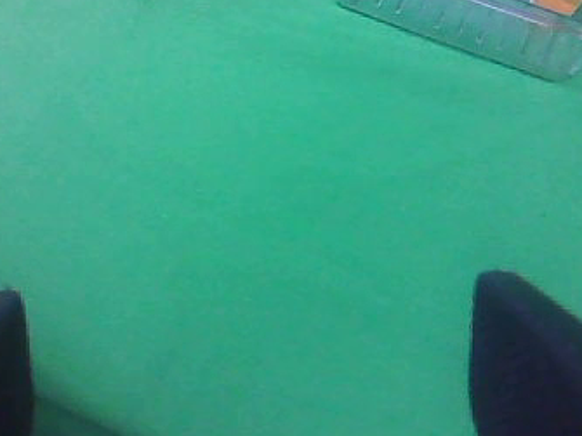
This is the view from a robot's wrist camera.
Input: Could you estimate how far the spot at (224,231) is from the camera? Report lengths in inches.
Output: 15.0
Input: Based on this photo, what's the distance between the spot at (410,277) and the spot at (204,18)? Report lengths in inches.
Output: 6.6
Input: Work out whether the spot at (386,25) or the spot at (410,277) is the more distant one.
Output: spot at (386,25)
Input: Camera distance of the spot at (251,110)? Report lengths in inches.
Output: 16.2
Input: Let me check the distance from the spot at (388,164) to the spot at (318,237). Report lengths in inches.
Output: 2.0
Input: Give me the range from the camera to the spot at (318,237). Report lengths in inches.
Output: 15.1
